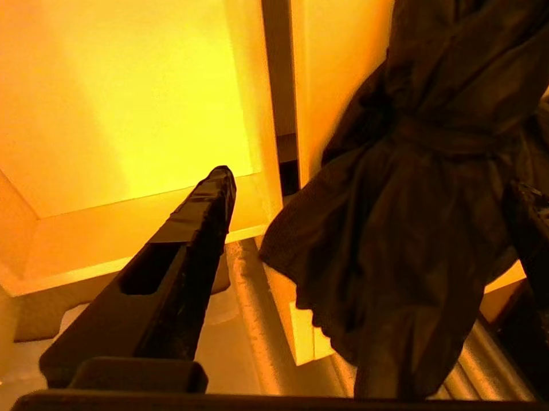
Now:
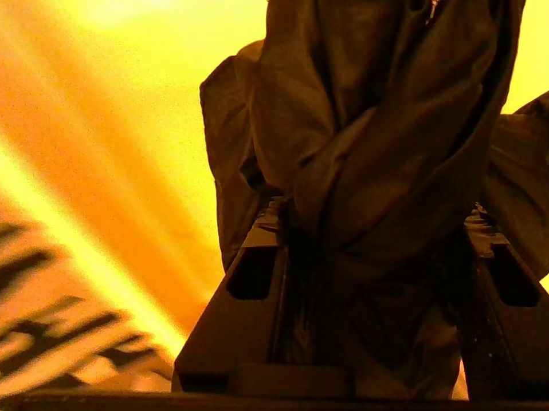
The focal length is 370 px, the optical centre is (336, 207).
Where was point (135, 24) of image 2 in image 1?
out of view
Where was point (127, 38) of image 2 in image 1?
out of view
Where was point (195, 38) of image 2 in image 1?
out of view
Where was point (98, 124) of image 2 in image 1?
out of view
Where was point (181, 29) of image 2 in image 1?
out of view
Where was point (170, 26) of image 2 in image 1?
out of view
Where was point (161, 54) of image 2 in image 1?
out of view
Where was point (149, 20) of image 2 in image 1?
out of view
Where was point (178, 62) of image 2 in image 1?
out of view
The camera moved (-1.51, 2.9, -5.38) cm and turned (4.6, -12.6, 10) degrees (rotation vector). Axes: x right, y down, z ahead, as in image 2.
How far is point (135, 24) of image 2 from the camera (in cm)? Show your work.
Match in image 1: out of view, so can't triangulate
Estimated depth ≈ 26.4 cm
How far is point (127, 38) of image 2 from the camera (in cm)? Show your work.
Match in image 1: out of view, so can't triangulate
Estimated depth ≈ 26.6 cm
